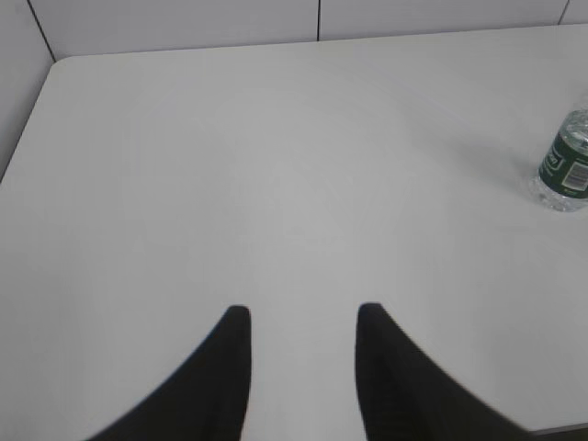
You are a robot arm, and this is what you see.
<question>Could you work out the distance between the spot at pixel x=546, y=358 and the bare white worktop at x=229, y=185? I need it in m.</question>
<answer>0.330</answer>
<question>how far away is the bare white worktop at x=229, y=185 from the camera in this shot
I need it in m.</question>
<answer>0.491</answer>
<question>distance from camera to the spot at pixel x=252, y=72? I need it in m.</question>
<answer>0.640</answer>
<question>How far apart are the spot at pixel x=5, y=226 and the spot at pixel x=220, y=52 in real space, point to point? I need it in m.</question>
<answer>0.377</answer>
